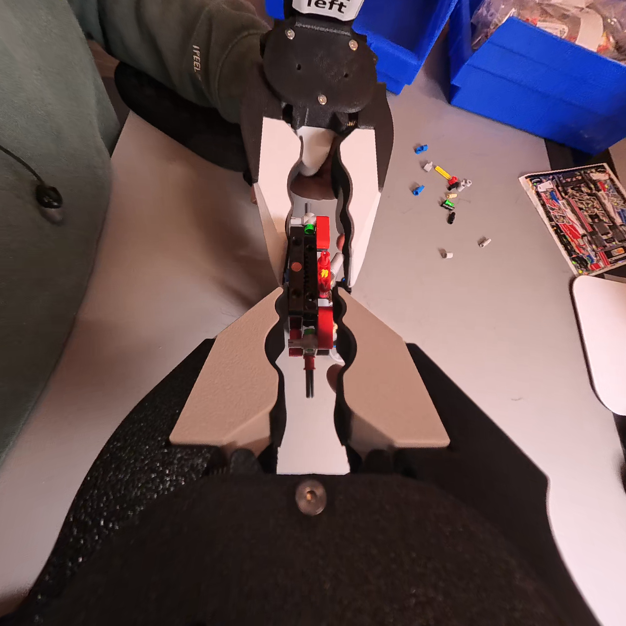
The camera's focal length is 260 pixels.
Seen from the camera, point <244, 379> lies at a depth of 79 millimeters.
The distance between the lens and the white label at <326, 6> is 150 millimeters.
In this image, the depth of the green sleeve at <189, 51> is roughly 232 millimeters.
